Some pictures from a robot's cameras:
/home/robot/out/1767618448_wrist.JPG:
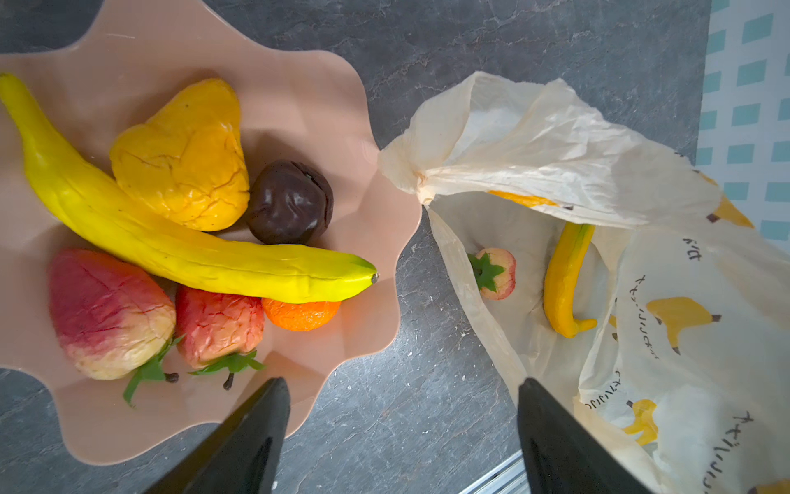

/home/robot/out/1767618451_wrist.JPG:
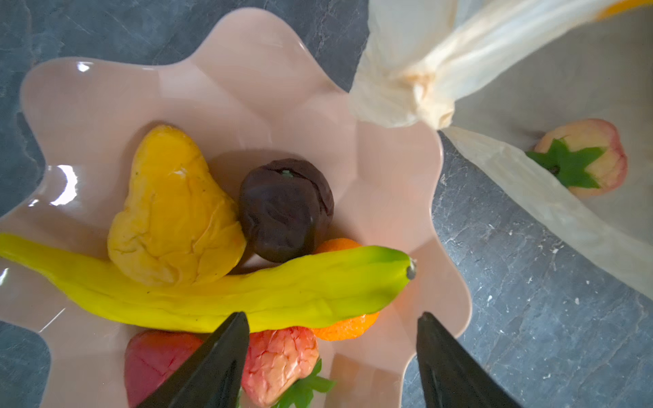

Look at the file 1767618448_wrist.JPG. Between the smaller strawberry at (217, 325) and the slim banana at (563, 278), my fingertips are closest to the smaller strawberry.
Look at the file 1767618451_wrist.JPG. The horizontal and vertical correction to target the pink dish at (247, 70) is 0.042 metres to the left and 0.090 metres up.
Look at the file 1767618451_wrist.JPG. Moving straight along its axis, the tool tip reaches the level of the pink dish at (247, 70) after 0.074 metres.
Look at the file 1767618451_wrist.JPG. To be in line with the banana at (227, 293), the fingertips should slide 0.059 metres to the left.
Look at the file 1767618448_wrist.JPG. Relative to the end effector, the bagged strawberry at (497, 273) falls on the right.
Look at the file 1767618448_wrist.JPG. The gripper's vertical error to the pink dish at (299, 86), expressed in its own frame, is 0.090 metres up.
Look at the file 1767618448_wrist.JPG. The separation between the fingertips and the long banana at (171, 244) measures 0.159 metres.
